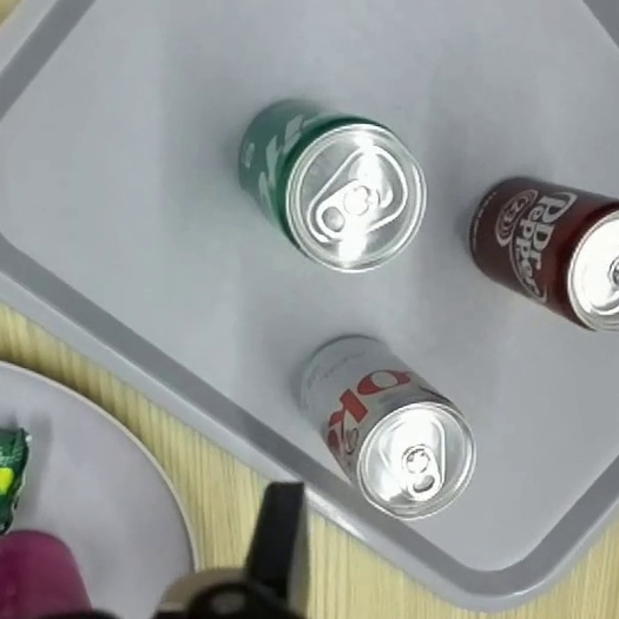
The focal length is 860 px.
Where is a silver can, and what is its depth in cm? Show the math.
Location: (394, 428)
Endpoints: (342, 469), (427, 383)
Size in pixels = sqrt((427 - 342)**2 + (469 - 383)**2) = 121 px
Actual size ~ 5.3 cm
Distance from the camera = focal length * actual size / size in pixels = 860 * 5.3 / 121 = 37.7 cm
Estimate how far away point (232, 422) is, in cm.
43.4
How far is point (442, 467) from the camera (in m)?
0.375
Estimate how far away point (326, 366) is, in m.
0.429
